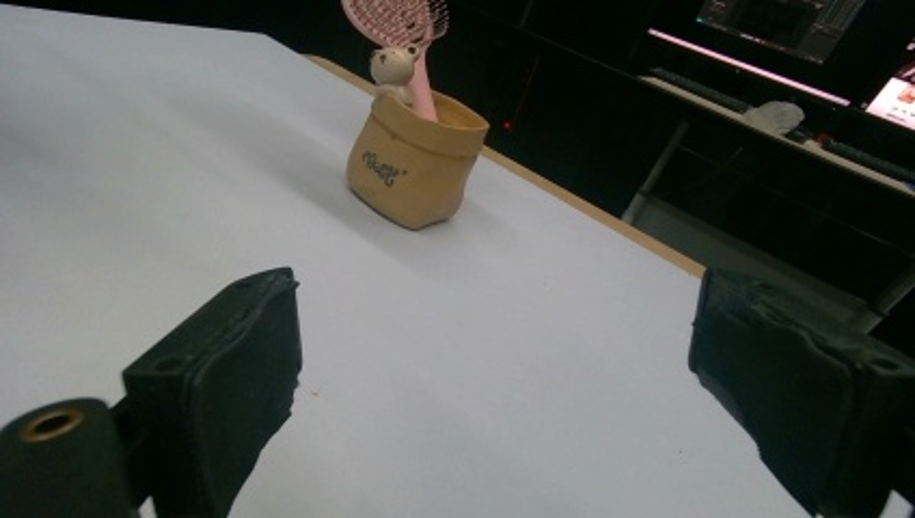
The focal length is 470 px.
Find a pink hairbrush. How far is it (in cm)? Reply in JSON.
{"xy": [398, 22], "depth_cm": 31.4}
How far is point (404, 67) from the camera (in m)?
0.290
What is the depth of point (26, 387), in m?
0.153
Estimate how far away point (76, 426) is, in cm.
5.5
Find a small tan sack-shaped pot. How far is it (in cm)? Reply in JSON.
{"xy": [415, 154], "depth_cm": 29.3}
